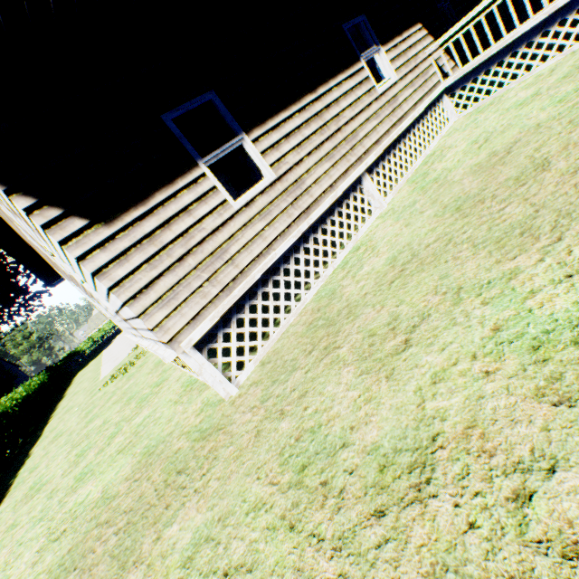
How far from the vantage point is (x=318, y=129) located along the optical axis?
18.5ft

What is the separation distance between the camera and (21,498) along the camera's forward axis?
721 cm

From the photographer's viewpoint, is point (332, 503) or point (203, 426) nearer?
point (332, 503)

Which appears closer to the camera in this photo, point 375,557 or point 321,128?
point 375,557

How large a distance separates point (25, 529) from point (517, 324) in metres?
8.43

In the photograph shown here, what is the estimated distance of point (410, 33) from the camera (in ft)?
25.6

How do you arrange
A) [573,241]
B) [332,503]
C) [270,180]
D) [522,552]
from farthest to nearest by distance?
[270,180]
[573,241]
[332,503]
[522,552]

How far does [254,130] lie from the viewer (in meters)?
4.84

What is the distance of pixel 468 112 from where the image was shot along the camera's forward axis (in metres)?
8.46

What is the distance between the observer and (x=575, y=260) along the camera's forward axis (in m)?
2.28

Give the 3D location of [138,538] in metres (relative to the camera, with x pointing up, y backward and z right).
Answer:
(-2.64, -3.07, -1.60)

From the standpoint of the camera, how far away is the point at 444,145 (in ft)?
24.2

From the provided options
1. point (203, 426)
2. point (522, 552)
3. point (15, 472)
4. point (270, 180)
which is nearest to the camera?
point (522, 552)

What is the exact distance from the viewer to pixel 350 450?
7.39ft

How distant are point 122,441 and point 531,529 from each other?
649cm

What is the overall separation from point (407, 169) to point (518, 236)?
18.8 feet

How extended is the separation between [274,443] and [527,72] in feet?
33.5

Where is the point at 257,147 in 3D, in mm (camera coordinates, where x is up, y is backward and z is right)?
(2365, -4836, -536)

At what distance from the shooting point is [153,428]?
5195mm

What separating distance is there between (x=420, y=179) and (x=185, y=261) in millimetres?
5409

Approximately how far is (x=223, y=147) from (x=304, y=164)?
1565mm

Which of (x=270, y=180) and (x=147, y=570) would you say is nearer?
(x=147, y=570)

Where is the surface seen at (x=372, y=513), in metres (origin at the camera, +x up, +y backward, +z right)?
(-1.40, -1.81, 0.52)
